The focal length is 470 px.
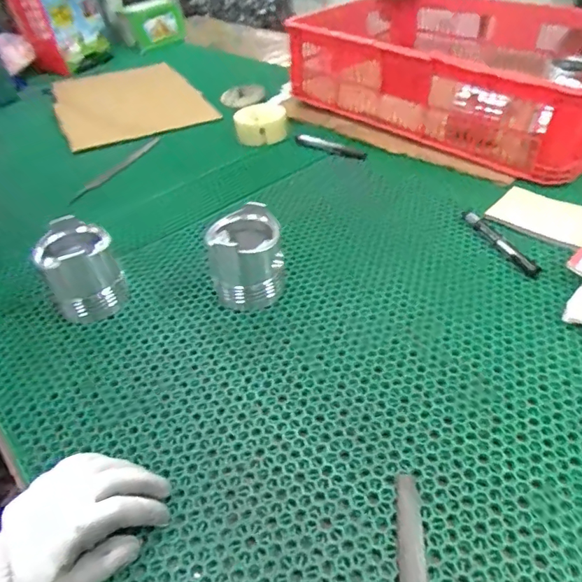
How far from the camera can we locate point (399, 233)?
65.1 centimetres

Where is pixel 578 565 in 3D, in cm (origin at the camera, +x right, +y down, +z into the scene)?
(20.6, 19.7, 33.8)

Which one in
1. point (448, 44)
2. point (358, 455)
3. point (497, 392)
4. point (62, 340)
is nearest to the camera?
point (358, 455)

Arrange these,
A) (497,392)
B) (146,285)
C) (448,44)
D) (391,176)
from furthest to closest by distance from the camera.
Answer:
(448,44) → (391,176) → (146,285) → (497,392)

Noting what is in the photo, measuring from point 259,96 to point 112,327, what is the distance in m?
0.729

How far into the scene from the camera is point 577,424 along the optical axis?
1.374 feet

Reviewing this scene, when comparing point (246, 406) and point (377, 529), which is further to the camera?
point (246, 406)

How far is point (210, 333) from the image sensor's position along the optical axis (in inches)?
20.67

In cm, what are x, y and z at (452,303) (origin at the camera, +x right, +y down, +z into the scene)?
(18.7, 1.4, 54.3)

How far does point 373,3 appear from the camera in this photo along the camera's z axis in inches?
43.40

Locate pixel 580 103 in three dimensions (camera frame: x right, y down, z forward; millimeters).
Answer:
(391, -254, 637)

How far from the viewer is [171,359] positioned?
497mm

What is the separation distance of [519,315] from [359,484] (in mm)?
271

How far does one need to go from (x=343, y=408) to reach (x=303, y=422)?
4.0 cm

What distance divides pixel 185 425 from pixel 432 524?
8.99 inches

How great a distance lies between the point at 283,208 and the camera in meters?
0.735

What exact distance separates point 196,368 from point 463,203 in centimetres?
45.4

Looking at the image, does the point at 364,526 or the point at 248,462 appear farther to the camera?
the point at 248,462

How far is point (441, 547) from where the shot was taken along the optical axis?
1.152 ft

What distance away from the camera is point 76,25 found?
109.5 centimetres

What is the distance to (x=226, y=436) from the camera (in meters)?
0.428

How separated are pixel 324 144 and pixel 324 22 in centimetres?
42.1

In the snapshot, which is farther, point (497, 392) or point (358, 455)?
point (497, 392)
